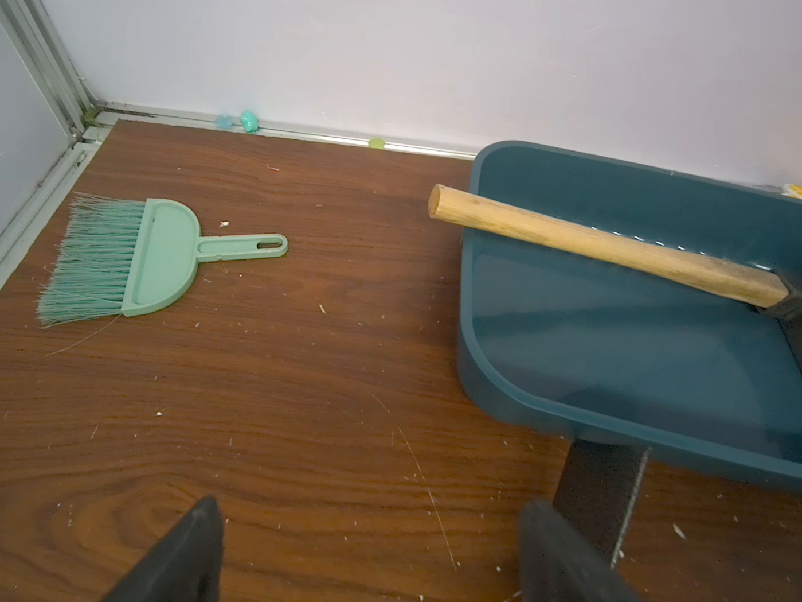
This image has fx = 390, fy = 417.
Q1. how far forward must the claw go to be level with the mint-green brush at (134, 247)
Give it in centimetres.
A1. 25.8 cm.

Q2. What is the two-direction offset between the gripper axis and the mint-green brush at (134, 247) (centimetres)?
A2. 20.5 cm to the left and 3.6 cm down.

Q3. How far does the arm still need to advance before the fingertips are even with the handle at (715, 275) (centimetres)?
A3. 22.2 cm.

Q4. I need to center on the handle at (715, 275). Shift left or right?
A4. Right.

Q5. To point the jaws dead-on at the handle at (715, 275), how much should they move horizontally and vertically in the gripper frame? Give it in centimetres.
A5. 28.4 cm to the right and 4.4 cm down.

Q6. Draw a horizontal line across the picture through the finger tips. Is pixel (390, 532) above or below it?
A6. Below.

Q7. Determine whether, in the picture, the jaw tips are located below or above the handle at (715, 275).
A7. Below.

